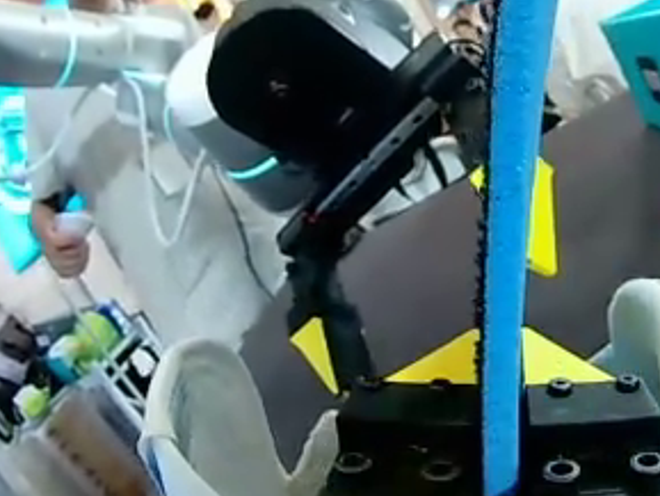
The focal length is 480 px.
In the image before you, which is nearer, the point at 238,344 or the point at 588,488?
the point at 588,488

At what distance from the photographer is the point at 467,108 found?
6.77 inches

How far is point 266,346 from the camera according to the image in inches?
25.72

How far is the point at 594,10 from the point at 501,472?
3.483 feet

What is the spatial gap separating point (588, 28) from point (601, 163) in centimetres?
57.0

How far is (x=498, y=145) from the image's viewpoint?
0.188 ft

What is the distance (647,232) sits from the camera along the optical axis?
307mm

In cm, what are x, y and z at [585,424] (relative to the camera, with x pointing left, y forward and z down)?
(-3.9, 6.8, 3.1)

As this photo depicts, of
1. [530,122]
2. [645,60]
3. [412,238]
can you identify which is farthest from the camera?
[412,238]

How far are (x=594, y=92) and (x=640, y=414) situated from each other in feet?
3.362

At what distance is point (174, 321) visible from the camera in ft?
2.738

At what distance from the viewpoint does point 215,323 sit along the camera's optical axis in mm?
851

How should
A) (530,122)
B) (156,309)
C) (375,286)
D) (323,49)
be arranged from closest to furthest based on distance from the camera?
(530,122), (323,49), (375,286), (156,309)

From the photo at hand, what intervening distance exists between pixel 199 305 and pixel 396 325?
19.13 inches

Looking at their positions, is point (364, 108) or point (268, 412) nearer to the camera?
point (364, 108)

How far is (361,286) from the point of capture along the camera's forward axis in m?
0.628

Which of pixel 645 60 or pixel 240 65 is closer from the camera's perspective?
pixel 240 65

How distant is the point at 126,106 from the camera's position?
696mm

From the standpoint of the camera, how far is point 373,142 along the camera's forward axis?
0.711 ft

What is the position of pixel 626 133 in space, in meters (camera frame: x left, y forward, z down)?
(-0.361, 0.497, -0.136)

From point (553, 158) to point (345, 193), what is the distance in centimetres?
47.5

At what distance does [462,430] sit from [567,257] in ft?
1.095

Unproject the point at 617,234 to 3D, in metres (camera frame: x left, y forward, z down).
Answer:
(-0.226, 0.334, -0.005)
